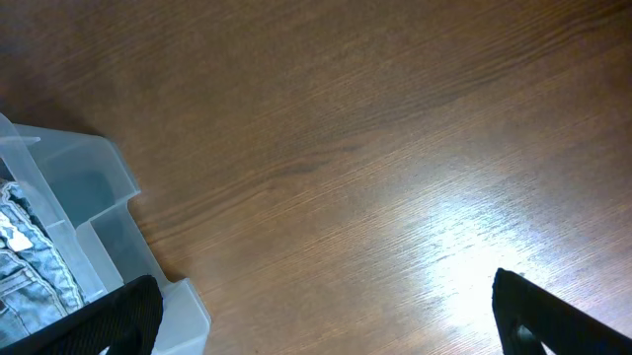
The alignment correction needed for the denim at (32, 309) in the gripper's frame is 21.2 centimeters left and 11.9 centimeters down.
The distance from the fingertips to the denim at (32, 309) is 26.4 centimeters.
